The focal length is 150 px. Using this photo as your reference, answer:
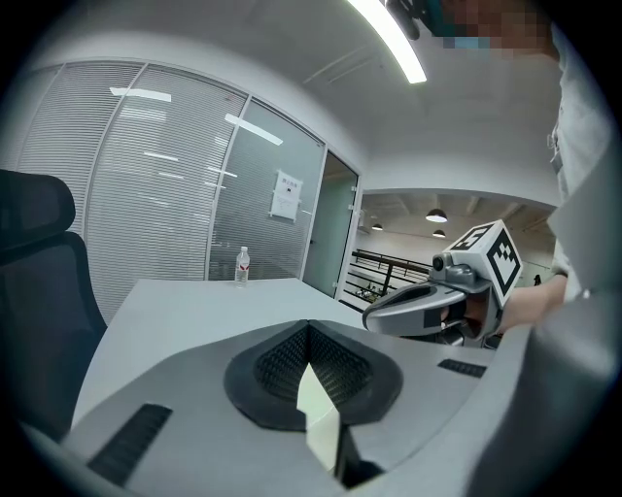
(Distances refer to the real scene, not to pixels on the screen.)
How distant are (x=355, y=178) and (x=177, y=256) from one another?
91.98 inches

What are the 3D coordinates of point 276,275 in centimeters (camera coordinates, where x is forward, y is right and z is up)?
(142.8, -32.1, -24.8)

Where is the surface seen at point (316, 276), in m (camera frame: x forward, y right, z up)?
(2.328, 0.121, -0.416)

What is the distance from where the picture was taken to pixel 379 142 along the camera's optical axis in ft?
6.506

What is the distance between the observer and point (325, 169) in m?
1.890

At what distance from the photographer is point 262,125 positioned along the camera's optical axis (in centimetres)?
101.7

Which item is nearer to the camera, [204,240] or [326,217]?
[204,240]

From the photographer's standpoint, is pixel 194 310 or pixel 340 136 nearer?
pixel 194 310

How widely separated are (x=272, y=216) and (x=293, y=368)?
1.295 meters

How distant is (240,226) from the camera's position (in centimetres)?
111.3

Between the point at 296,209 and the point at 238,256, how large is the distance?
90.0 centimetres

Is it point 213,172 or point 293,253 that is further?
point 293,253

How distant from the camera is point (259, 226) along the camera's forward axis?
4.005 feet

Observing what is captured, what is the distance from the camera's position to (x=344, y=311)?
2.121ft

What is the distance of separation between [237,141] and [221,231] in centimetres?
72.9

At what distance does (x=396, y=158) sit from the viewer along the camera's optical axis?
1827 millimetres

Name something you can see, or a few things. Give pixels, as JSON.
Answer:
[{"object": "folder", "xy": [317, 414]}]

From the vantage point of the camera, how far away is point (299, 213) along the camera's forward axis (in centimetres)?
145.5
